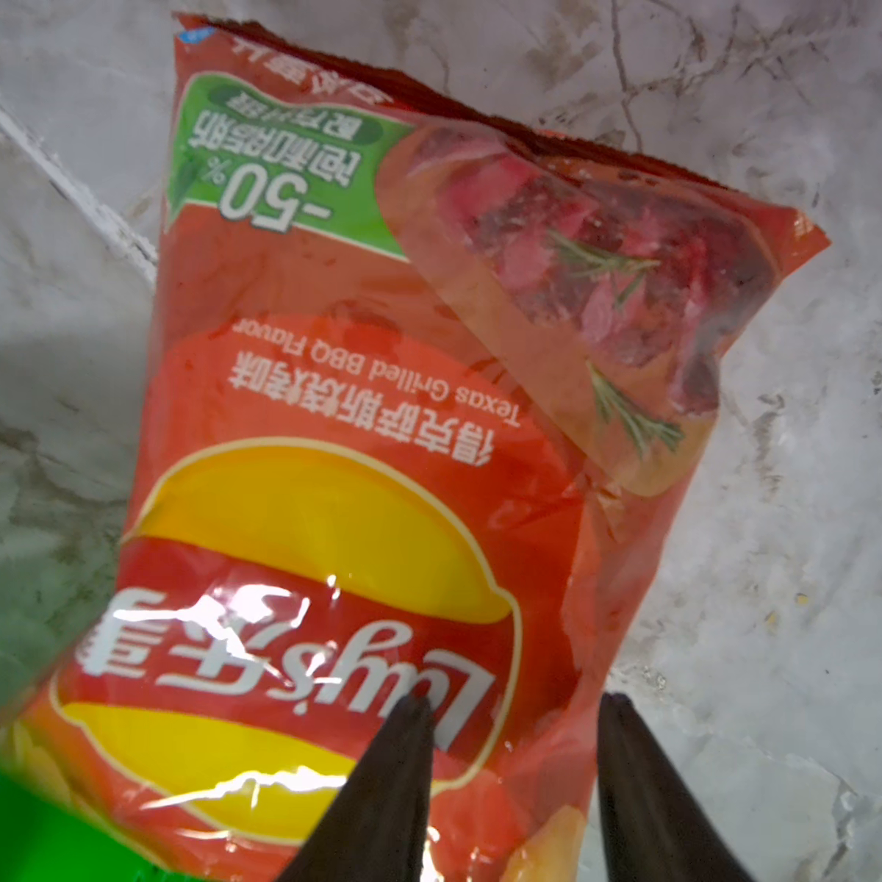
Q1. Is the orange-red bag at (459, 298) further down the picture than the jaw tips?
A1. No.

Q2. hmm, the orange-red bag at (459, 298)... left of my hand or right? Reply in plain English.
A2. My answer: left.

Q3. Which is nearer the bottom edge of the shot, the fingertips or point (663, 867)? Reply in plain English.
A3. Point (663, 867) is nearer the bottom of the shot than the fingertips.

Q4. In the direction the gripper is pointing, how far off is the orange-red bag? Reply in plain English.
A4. 26 mm or so.

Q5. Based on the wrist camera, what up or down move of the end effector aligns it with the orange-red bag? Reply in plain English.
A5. 69 mm up in the tool frame.

